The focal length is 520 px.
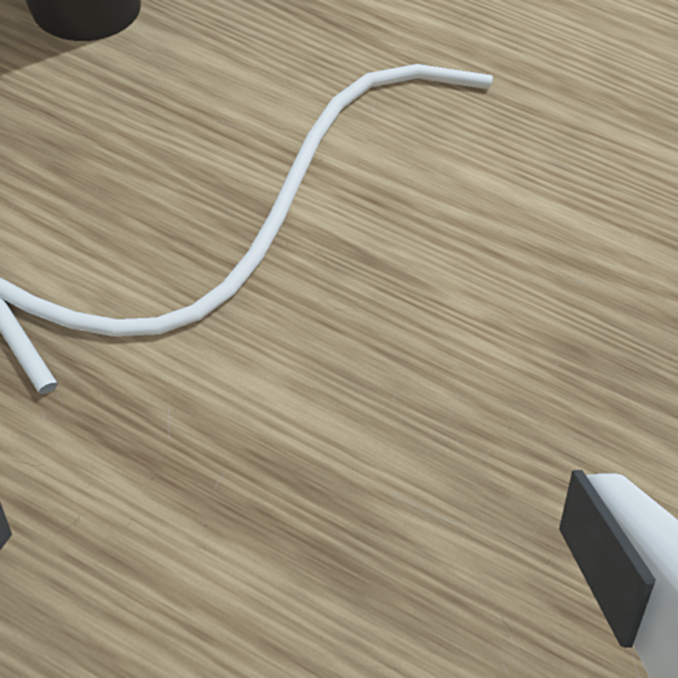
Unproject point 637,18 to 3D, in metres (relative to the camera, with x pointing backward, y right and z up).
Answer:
(-0.256, 0.148, 0.159)

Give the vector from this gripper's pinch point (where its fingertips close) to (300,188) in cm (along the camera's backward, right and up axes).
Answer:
(-10.5, -0.5, 8.8)

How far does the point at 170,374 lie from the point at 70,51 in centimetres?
15.4

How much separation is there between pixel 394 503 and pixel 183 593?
0.211 ft

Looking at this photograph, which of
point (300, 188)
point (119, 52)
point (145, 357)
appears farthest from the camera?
point (119, 52)

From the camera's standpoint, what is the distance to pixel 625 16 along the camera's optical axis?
0.256 metres

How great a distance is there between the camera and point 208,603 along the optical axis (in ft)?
0.463

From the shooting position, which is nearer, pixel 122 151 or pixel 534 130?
pixel 122 151

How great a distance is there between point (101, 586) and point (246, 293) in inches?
3.84

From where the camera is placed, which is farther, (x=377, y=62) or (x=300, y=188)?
(x=377, y=62)

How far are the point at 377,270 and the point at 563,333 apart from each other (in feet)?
0.229

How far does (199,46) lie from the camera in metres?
0.225

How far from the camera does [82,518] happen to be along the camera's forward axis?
14.7 cm

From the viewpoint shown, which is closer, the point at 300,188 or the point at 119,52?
the point at 300,188

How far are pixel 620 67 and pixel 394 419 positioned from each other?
0.205m

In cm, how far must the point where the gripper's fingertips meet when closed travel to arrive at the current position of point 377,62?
20.6

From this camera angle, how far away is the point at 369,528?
152 mm

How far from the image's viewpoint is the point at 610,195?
21.0 centimetres

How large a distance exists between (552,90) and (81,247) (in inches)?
8.22

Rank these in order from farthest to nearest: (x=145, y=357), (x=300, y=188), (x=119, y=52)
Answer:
(x=119, y=52)
(x=300, y=188)
(x=145, y=357)

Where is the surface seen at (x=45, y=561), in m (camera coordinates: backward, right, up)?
(-0.142, -0.081, -0.061)

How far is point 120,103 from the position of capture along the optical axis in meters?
0.208

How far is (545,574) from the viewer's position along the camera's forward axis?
15.1cm

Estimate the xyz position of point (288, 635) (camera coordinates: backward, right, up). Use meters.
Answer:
(-0.140, -0.014, -0.080)

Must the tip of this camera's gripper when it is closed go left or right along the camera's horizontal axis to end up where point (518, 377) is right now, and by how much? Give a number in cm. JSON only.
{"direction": "right", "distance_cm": 7.1}

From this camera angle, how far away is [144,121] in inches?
8.10
